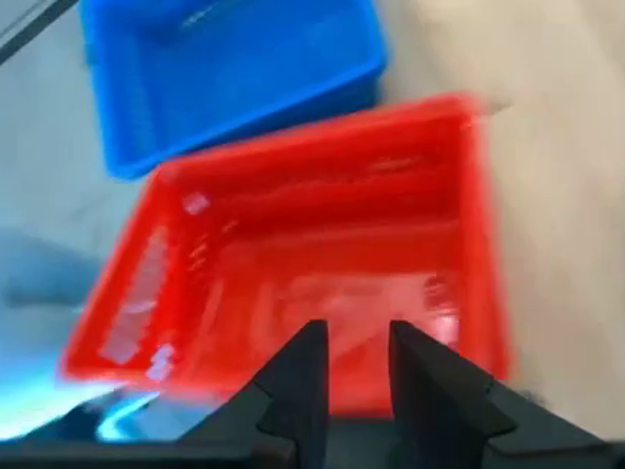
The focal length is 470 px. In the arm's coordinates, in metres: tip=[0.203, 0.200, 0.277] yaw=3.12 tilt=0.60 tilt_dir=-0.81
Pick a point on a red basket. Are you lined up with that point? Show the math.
Red basket: pixel (318, 222)
Spot straight below the gripper: (494, 299)
Error right in the picture ~ -0.063 m
Error up in the picture ~ 0.043 m
Picture right, in the arm's axes = (cos(yaw), sin(yaw)) = (cos(3.12), sin(3.12)) = (-1.000, 0.022)
Picture up, in the arm's axes = (-sin(yaw), cos(yaw)) = (-0.022, -1.000)
Move = error right * picture right + error up * picture up = -0.063 * (-1.000, 0.022) + 0.043 * (-0.022, -1.000) = (0.062, -0.044) m
Target = tip + move = (0.203, 0.200) + (0.062, -0.044) = (0.265, 0.156) m
Length of the move = sqrt(0.062**2 + (-0.044)**2) = 0.076 m
Lined up (within 0.02 m)? 0.076 >= 0.02, so no
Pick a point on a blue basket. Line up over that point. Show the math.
Blue basket: pixel (221, 71)
Spot straight below the gripper: (494, 299)
Error right in the picture ~ -0.142 m
Error up in the picture ~ 0.144 m
Picture right, in the arm's axes = (cos(yaw), sin(yaw)) = (cos(3.12), sin(3.12)) = (-1.000, 0.022)
Picture up, in the arm's axes = (-sin(yaw), cos(yaw)) = (-0.022, -1.000)
Move = error right * picture right + error up * picture up = -0.142 * (-1.000, 0.022) + 0.144 * (-0.022, -1.000) = (0.139, -0.147) m
Target = tip + move = (0.203, 0.200) + (0.139, -0.147) = (0.342, 0.053) m
Length of the move = sqrt(0.139**2 + (-0.147)**2) = 0.202 m
Lined up already (within 0.02 m)? 0.202 >= 0.02, so no
